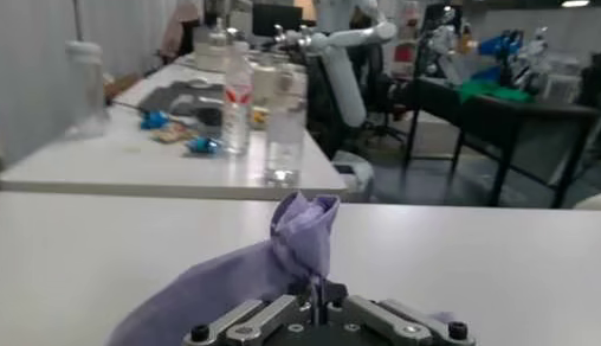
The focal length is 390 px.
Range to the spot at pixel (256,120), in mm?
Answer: About 1067 millimetres
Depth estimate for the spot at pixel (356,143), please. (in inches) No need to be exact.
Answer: About 153 inches
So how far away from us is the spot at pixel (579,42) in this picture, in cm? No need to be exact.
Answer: About 694 centimetres
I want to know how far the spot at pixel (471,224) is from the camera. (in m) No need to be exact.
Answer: About 0.62 metres
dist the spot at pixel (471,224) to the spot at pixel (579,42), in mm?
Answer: About 8135 millimetres
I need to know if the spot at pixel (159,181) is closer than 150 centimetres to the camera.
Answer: Yep
